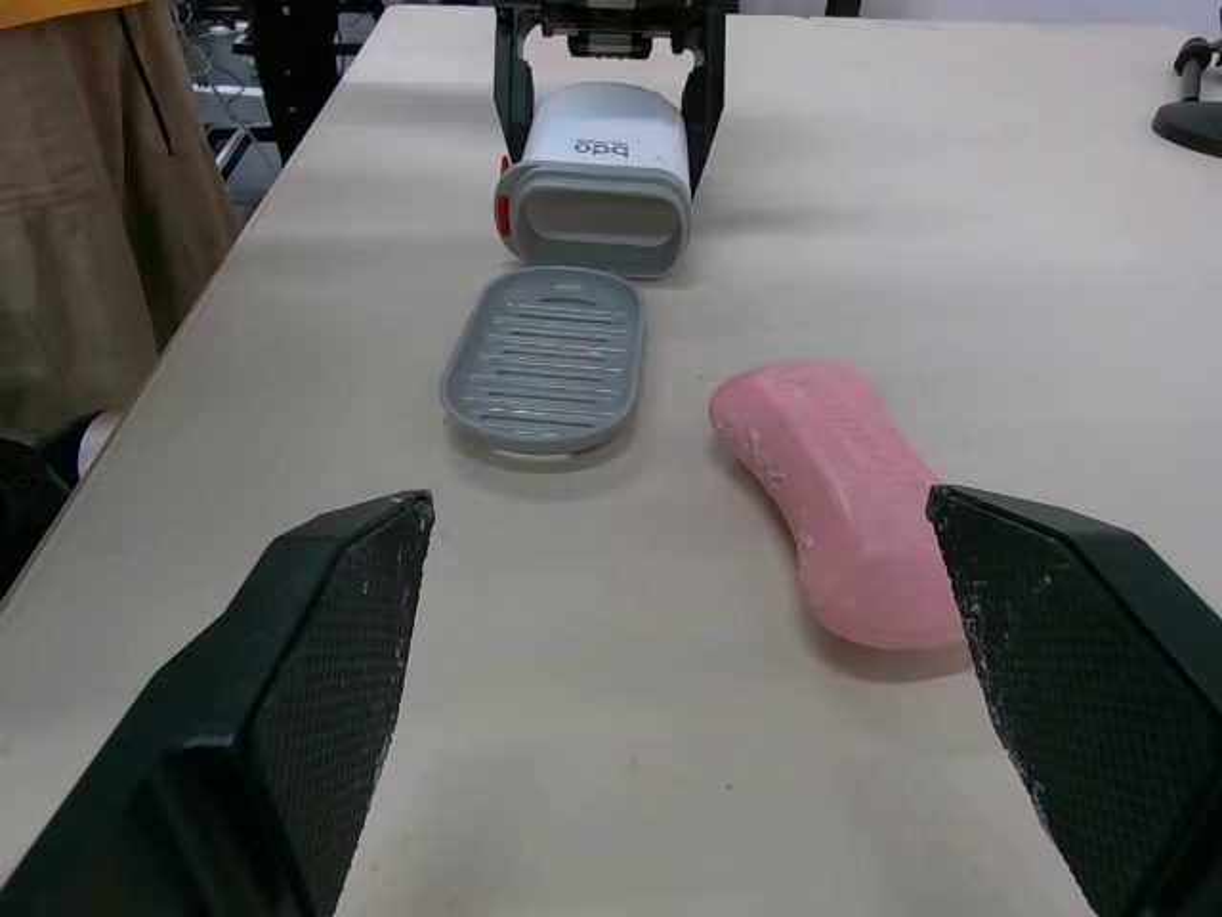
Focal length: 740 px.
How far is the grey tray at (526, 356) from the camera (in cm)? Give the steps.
Physical span ~ 5.8 cm
Endpoints: (457, 345), (638, 375)
Span in the image = sqrt((638 - 457)**2 + (375 - 345)**2) = 183 px
Distance = focal length * physical span / span in the image = 740 * 5.8 / 183 = 23.5 cm
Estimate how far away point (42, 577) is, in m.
0.175
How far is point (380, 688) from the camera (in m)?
0.081
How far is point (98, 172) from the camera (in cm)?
58.0
